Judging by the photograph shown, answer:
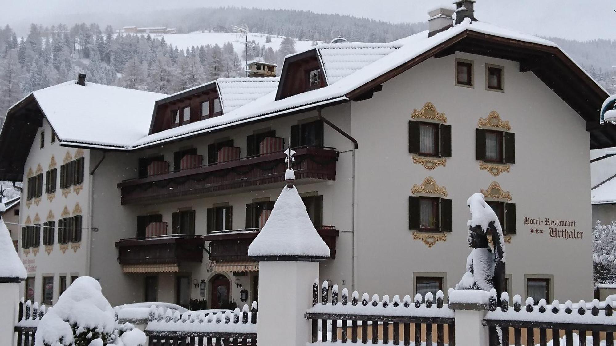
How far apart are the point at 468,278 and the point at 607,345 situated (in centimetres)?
295

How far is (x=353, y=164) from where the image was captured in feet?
88.2

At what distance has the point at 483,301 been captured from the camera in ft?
32.7

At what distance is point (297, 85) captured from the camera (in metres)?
31.2

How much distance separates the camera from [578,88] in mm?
30859

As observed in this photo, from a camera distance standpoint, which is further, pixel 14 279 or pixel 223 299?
pixel 223 299

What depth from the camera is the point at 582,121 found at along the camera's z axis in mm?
31938

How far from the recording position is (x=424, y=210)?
28234 mm

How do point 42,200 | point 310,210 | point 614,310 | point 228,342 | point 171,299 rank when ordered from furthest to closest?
point 42,200, point 171,299, point 310,210, point 228,342, point 614,310

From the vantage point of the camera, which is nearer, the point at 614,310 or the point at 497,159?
the point at 614,310

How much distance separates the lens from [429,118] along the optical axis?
2842cm

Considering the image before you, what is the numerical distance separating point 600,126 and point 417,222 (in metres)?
8.53

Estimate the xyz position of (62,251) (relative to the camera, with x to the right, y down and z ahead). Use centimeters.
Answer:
(-1140, 363, 4041)

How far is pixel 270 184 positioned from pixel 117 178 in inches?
468

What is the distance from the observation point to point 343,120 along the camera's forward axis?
89.5 ft

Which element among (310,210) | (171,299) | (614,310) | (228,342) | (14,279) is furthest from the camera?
(171,299)

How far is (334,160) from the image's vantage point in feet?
89.8

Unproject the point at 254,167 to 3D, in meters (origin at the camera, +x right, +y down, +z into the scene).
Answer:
(-1.77, -0.17, 29.03)

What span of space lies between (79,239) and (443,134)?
17.8 meters

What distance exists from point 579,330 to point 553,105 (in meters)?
22.8

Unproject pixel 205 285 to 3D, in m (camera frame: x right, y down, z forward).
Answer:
(-3.92, 4.32, 33.34)

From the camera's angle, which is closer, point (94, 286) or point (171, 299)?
point (94, 286)

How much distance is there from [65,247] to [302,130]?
1613 cm
